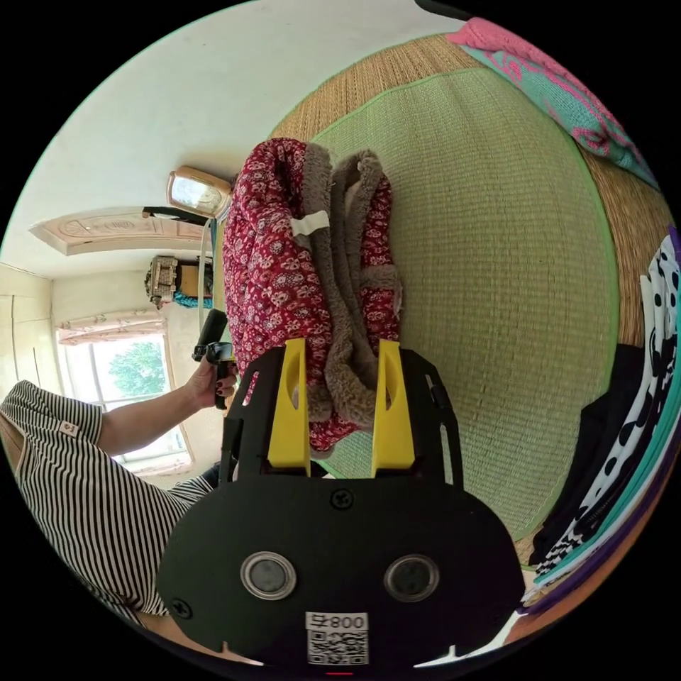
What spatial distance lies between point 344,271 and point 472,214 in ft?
0.445

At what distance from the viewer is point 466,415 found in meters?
0.158

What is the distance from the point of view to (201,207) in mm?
684

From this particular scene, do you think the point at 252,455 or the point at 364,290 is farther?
the point at 364,290

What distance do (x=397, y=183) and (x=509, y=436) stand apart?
0.285 m

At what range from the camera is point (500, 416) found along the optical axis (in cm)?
13.6

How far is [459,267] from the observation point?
154 millimetres

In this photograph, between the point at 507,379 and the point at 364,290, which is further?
the point at 364,290

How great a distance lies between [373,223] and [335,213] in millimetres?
41

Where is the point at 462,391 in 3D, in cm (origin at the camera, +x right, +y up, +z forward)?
(10.9, -4.1, 16.0)

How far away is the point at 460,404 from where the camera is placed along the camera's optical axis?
0.162 m

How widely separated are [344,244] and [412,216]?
8.0 cm

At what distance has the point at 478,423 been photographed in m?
0.150

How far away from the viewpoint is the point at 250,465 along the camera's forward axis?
0.189ft

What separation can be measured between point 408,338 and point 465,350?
0.188 ft

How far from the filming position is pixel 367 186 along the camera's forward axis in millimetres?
164

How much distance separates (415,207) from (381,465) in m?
0.227

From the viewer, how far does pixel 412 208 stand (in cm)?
17.4

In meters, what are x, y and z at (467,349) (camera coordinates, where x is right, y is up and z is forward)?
(0.110, -0.002, 0.157)

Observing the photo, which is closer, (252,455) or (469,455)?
(252,455)

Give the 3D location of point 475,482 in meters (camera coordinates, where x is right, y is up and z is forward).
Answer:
(0.134, -0.137, 0.146)
